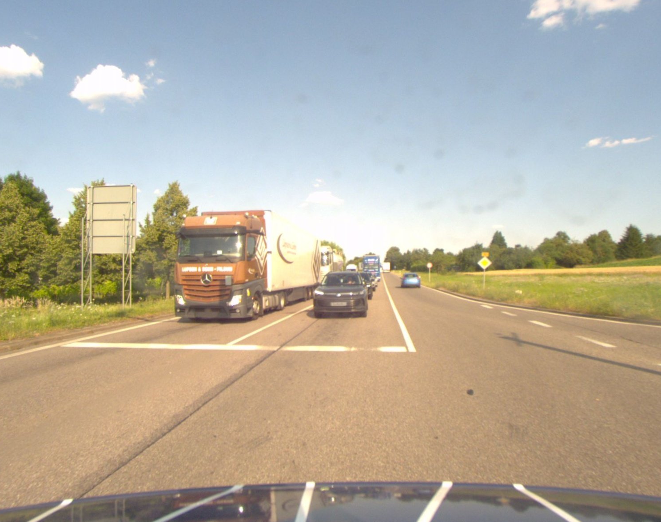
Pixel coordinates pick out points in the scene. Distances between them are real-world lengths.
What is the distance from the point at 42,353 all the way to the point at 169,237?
2276 cm

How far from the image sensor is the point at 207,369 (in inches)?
277

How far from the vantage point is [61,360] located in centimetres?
792

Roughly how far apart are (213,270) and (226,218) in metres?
1.89

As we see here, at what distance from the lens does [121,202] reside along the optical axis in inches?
645

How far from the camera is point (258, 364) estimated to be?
7.46 m

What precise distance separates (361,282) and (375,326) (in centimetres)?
334

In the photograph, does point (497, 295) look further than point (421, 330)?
Yes

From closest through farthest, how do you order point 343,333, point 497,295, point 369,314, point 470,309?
point 343,333, point 369,314, point 470,309, point 497,295

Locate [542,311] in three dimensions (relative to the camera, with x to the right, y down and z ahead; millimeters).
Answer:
(7784, 1902, 15351)

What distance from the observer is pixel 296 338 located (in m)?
10.5

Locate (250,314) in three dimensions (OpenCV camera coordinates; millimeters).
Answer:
(-2663, 1762, 13030)

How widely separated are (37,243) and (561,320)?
32.2 meters

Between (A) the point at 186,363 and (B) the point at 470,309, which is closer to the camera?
(A) the point at 186,363

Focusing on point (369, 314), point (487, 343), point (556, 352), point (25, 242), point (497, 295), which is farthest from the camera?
point (25, 242)

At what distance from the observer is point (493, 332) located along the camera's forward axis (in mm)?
10892

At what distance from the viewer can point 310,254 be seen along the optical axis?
23.9 meters

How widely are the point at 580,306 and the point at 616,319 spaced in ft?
7.95

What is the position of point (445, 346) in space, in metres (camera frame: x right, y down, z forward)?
(2.48, 1.89, 8.96)

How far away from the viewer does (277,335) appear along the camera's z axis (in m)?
10.9

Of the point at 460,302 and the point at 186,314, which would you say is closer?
the point at 186,314

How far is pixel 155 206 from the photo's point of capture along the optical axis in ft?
105

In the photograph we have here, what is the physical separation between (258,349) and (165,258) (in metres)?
27.9
